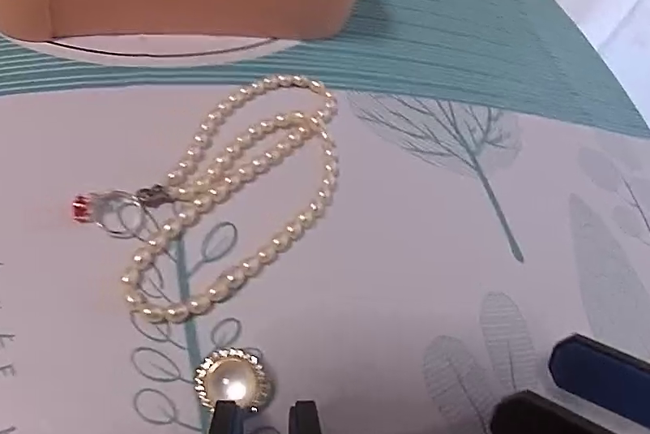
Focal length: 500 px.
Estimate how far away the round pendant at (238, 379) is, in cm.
13.8
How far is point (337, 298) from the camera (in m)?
0.156
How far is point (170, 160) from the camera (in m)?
0.164
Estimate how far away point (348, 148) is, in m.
0.185
